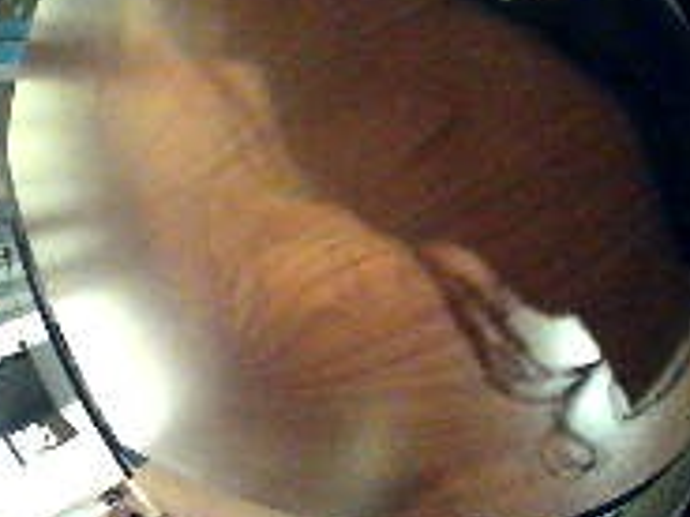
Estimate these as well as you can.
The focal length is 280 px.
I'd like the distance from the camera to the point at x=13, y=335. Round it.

It's about 208 cm away.

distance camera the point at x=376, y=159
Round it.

Roughly 8 cm.

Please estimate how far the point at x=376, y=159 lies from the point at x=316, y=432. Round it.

Around 12 cm.

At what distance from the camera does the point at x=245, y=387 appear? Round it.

The point at x=245, y=387 sits about 13 cm away.

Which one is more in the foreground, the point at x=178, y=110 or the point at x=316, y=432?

The point at x=178, y=110.

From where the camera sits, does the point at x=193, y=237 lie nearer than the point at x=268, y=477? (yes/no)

Yes.

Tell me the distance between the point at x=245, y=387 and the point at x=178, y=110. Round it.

14 cm

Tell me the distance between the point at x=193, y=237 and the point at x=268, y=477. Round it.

16 cm

